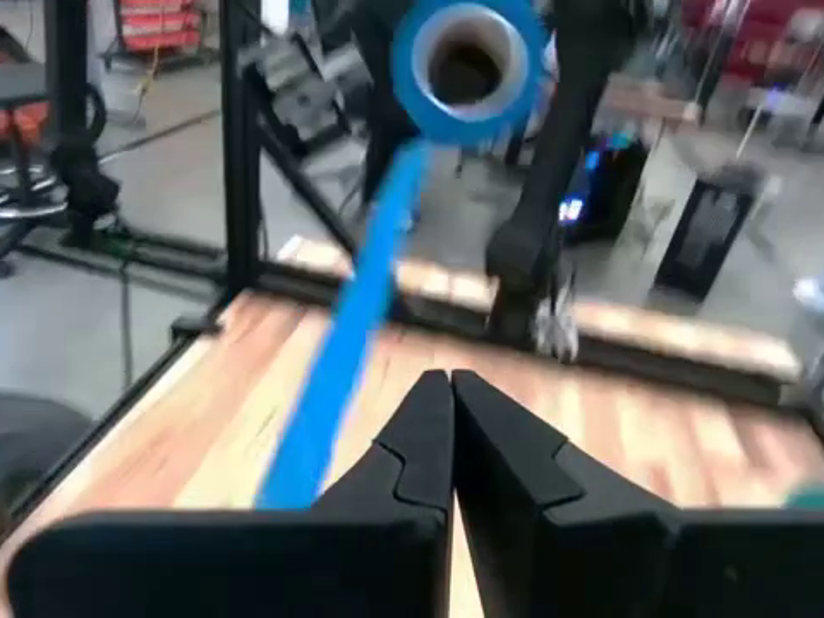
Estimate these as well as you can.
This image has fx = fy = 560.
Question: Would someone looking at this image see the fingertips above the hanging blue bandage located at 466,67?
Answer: No.

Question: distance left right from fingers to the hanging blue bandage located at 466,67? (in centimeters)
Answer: 1.5 cm right or so.

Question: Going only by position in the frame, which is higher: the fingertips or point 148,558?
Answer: In the frame, the fingertips appear higher than point 148,558.

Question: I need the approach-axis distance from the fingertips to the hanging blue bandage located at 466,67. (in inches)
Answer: 4.6 in ahead.

